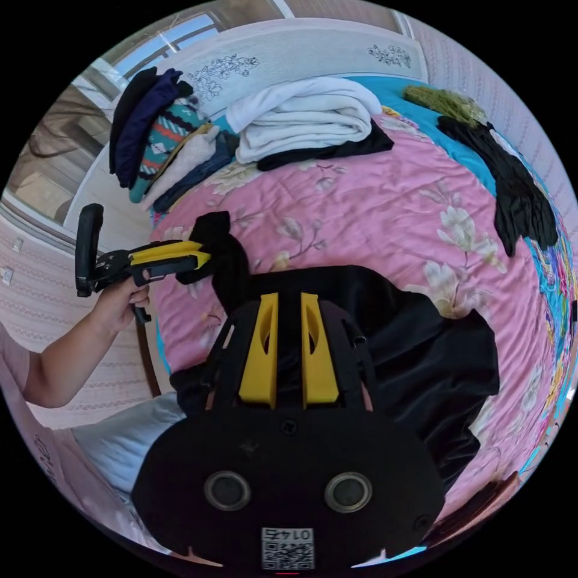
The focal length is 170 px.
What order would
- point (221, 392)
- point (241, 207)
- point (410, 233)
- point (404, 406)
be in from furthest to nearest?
point (241, 207) → point (410, 233) → point (404, 406) → point (221, 392)

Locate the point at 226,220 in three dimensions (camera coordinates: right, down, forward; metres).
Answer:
(-0.135, -0.158, 0.317)

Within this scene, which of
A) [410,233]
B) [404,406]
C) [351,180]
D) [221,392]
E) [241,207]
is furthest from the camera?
[241,207]

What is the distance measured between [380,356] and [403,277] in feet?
0.40

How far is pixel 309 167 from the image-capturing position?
302 millimetres

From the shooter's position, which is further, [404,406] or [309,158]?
[309,158]

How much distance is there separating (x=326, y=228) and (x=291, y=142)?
22.3cm

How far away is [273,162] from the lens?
1.047 ft

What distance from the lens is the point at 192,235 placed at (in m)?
0.32

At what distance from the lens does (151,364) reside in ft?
3.92

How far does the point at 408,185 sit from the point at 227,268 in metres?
0.37

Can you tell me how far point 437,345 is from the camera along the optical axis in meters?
0.18

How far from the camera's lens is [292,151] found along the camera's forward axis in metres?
0.29

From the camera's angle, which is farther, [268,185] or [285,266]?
[268,185]

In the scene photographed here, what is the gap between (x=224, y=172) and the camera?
38.2 centimetres

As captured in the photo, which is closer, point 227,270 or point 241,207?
point 227,270

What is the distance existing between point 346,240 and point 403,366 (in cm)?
20.8

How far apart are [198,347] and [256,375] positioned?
287mm

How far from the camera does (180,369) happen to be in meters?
0.31

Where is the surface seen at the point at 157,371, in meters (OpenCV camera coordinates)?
(-1.220, 0.682, 1.174)

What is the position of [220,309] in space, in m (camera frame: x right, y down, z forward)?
(-0.126, 0.023, 0.287)

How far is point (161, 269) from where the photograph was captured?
190 millimetres

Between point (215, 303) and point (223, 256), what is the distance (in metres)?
0.09
